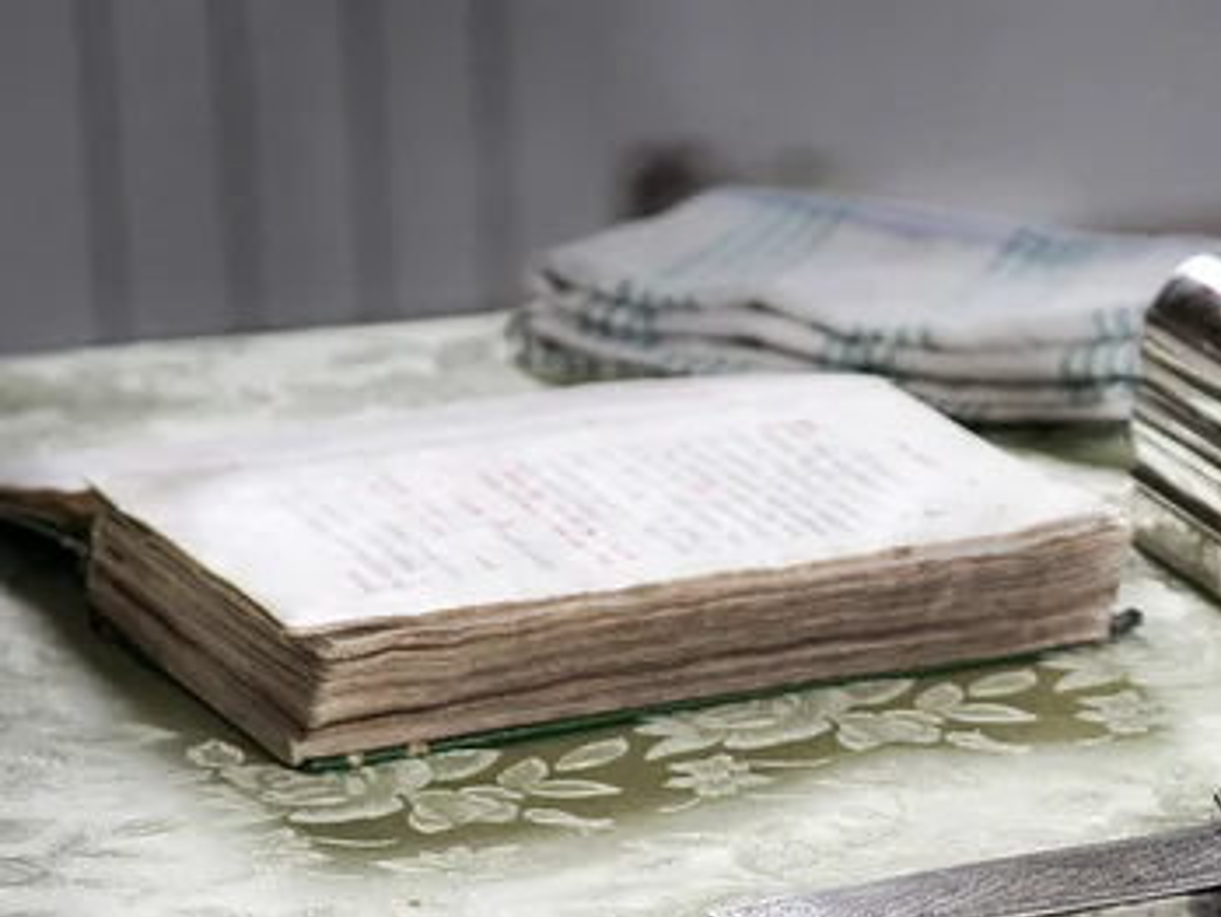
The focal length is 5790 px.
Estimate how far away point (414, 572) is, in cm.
128.6
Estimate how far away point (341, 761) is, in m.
1.258
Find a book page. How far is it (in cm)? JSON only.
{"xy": [596, 502], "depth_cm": 134.1}
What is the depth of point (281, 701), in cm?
126.1
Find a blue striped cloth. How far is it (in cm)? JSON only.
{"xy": [890, 302], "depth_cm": 156.8}
